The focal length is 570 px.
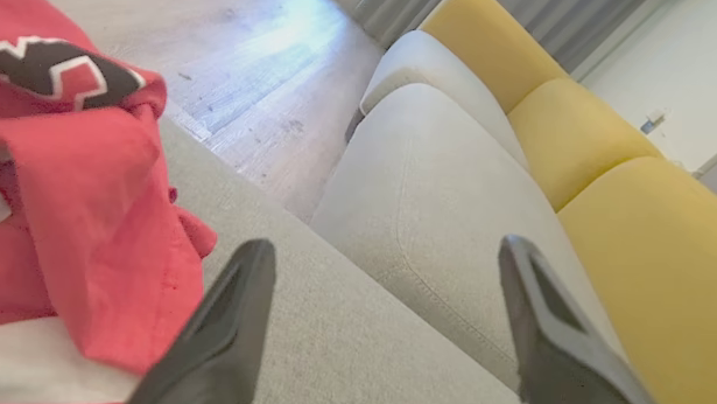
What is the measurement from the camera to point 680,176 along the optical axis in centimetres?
142.3

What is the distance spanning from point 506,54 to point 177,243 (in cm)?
265.3

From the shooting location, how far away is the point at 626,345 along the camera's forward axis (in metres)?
1.064

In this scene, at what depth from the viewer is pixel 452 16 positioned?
106.40 inches

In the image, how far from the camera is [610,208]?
58.41 inches

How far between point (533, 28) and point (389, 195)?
306.3 cm

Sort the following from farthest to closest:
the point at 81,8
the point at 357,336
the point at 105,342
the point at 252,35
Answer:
the point at 252,35
the point at 81,8
the point at 357,336
the point at 105,342

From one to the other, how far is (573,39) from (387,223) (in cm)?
321.2

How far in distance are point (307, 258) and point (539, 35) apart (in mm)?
3455

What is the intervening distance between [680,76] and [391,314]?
2407 millimetres

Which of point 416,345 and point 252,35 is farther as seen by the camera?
point 252,35

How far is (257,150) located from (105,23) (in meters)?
0.427

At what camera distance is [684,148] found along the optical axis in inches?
77.04

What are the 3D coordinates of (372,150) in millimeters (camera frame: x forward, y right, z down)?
(1077, 27, -97)

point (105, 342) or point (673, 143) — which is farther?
point (673, 143)

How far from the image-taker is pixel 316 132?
5.646 ft

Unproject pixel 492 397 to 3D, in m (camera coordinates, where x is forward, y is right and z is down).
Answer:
(0.446, 0.107, 0.156)

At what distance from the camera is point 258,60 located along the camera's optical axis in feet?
5.942

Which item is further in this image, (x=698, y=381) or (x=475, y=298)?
(x=698, y=381)

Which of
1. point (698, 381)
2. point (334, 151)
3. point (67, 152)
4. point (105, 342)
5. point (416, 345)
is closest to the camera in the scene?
point (67, 152)

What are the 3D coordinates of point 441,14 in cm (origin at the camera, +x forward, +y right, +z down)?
(273.8, 40.0, -90.0)

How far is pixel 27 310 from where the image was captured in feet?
0.673

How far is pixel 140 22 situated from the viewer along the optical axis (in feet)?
4.598
